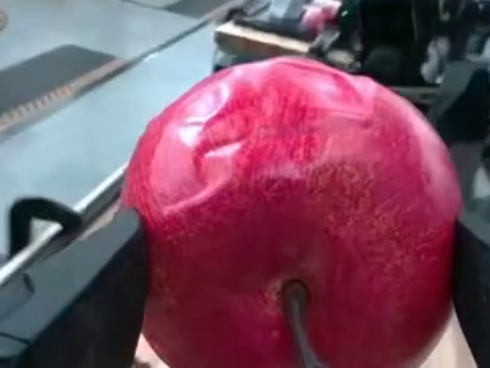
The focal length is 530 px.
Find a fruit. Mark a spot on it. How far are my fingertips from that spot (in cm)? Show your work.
Where the fingertips would meet: pixel (308, 239), depth ≈ 11.0 cm
Fruit: pixel (294, 237), depth ≈ 9.6 cm
Forward = object depth - fingertip depth = 9.6 - 11.0 = -1.4 cm
Right of the fingertips ≈ -0.4 cm
Down from the fingertips ≈ -0.3 cm
Distance = √(forward² + right² + down²) = √((-1.4)² + (-0.4)² + (-0.3)²) = 1.5 cm
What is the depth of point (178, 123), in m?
0.109
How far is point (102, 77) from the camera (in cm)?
359.8
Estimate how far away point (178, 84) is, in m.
3.722
